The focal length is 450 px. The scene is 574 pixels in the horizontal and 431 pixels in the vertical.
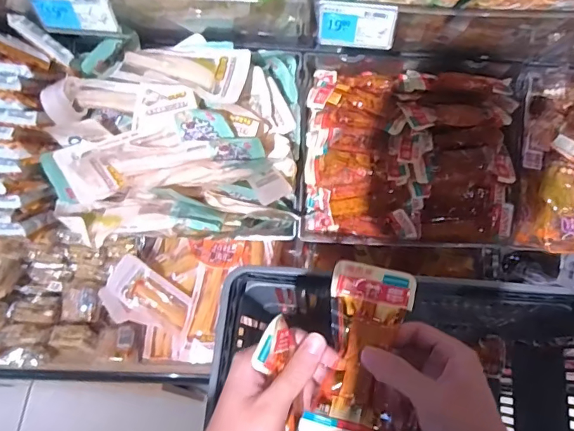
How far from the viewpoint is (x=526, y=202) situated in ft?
1.953

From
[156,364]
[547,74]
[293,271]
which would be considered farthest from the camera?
[156,364]

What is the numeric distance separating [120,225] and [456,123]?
45.7 centimetres

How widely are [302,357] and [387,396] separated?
0.254ft

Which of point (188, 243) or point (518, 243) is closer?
point (518, 243)

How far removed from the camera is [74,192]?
0.619 meters

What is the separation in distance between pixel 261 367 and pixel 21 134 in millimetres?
446

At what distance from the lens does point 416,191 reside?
1.933ft

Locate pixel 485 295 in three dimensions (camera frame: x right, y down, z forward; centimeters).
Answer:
(26.3, 10.6, 56.1)

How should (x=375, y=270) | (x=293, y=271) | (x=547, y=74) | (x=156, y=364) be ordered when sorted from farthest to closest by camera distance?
1. (x=156, y=364)
2. (x=547, y=74)
3. (x=293, y=271)
4. (x=375, y=270)

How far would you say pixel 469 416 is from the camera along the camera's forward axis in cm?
29.9

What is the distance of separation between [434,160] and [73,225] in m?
0.476

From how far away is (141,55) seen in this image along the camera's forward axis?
0.604m

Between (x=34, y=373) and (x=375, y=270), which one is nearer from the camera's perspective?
(x=375, y=270)

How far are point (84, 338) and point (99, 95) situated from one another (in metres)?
0.418

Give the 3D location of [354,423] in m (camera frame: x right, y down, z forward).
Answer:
(0.053, 0.161, 0.334)

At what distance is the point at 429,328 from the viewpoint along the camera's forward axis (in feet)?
1.168

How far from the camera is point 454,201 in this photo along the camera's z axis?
0.606 metres

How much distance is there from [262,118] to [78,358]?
0.533m

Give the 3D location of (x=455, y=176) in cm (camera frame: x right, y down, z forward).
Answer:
(23.4, -5.4, 60.0)

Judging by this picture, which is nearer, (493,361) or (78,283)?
(493,361)

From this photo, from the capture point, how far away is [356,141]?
23.80 inches

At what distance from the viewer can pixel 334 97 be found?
0.618 metres
